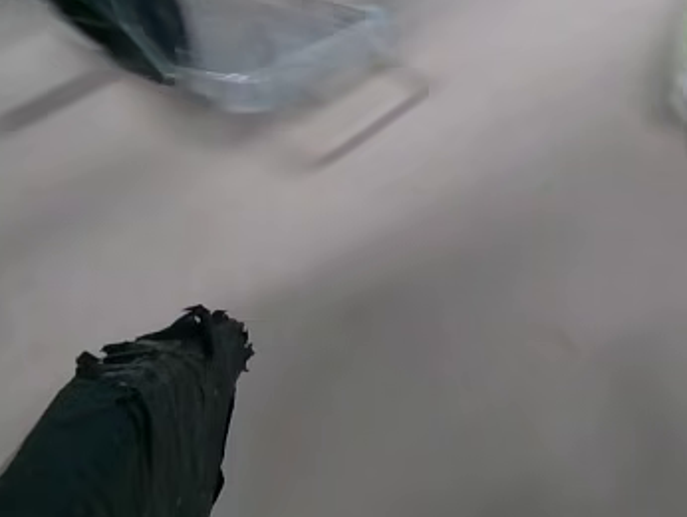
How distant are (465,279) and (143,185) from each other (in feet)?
0.32

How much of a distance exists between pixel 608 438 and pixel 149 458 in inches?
3.99

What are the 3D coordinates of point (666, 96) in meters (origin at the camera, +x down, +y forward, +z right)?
(-0.049, 0.231, 0.098)

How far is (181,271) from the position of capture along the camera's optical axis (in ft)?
0.66

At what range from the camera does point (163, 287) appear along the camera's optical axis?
0.20 metres

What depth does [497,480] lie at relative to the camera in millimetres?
144

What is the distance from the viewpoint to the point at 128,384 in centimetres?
7.7

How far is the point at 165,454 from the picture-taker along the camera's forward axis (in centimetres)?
7.7

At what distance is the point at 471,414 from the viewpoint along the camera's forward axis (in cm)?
15.5

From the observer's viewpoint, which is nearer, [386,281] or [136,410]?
[136,410]

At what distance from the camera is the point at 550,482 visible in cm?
14.2

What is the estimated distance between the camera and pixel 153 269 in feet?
0.67

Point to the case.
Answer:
(261,32)

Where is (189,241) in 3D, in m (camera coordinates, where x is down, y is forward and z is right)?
(-0.004, 0.208, -0.039)

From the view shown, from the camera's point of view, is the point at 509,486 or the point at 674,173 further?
the point at 674,173

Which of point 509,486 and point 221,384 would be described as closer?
point 221,384

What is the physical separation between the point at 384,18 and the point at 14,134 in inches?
4.91
